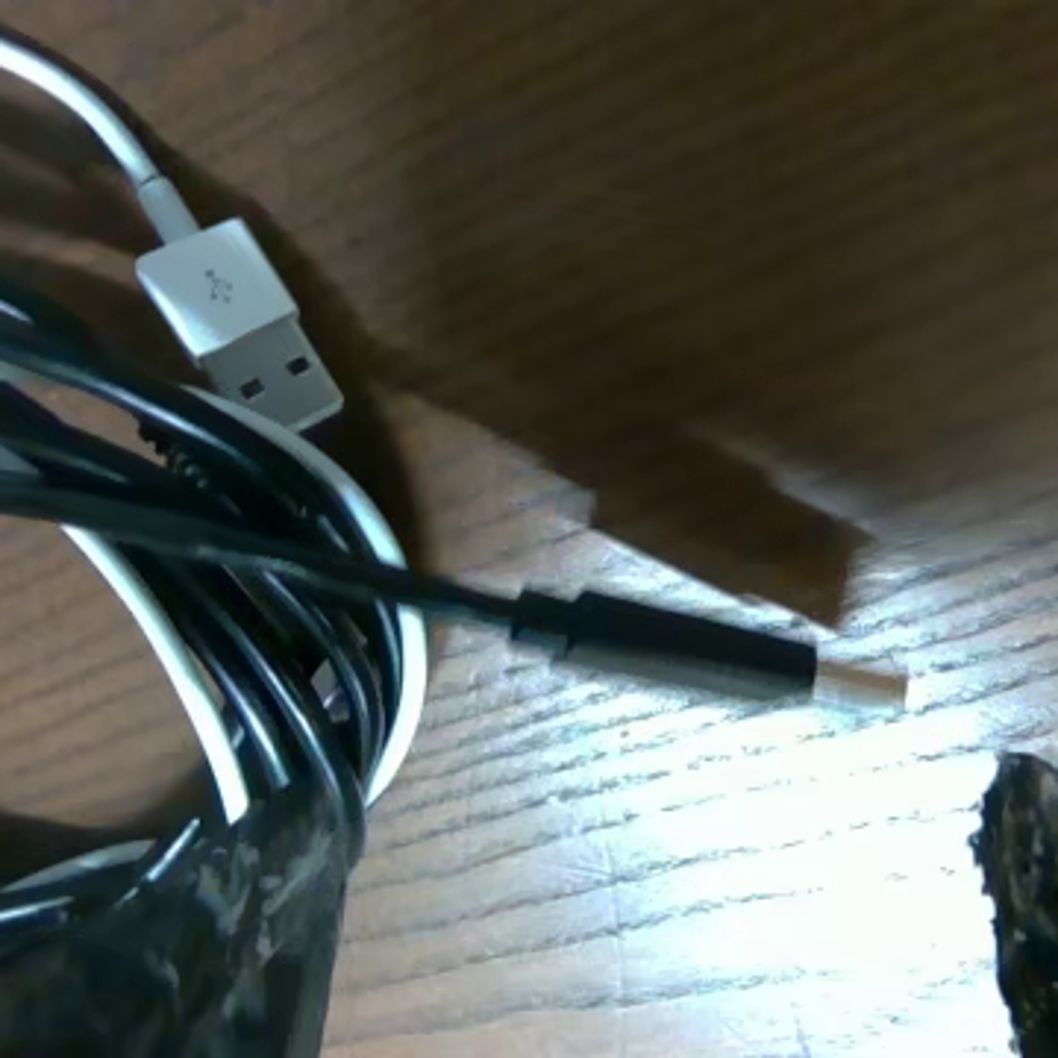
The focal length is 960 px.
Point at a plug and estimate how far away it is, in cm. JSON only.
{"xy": [210, 277], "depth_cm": 11.4}
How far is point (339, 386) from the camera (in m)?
0.12
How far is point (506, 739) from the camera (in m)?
0.14
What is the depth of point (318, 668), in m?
0.12
